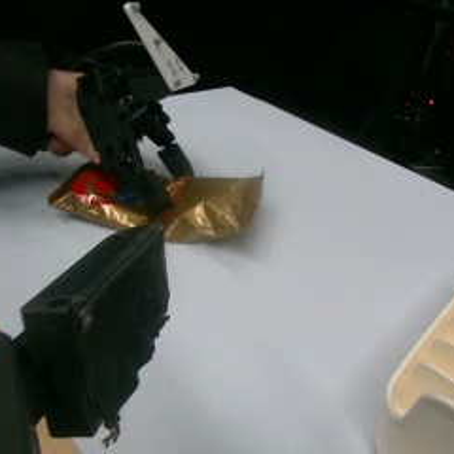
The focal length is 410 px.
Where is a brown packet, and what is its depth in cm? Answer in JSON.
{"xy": [209, 216], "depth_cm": 36.3}
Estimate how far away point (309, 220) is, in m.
0.435
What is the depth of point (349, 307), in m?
0.336
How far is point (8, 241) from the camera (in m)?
0.337
